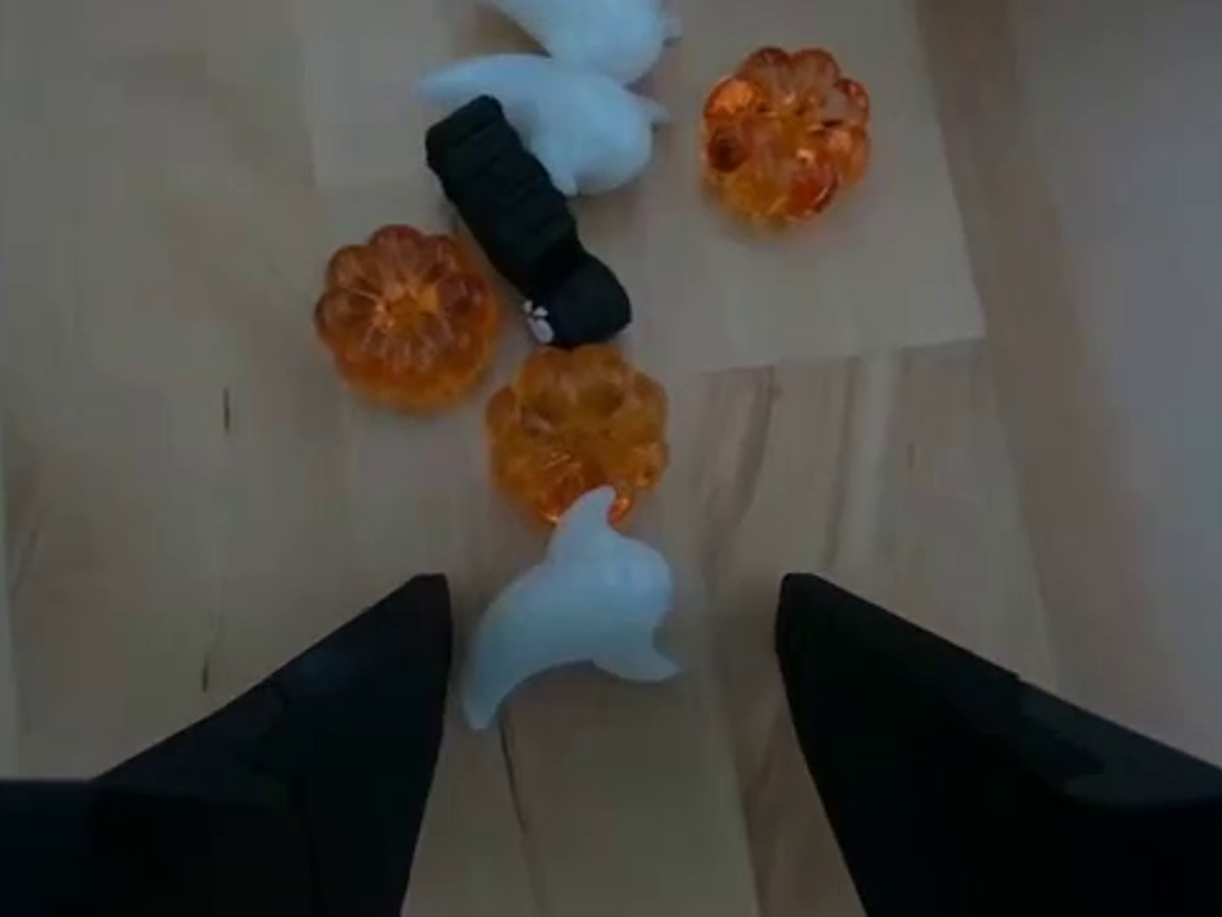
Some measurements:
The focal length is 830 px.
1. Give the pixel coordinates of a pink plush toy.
No pink plush toy in view.
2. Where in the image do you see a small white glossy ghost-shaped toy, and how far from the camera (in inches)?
x=571, y=612, 4.0 in
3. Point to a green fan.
Green fan not visible.
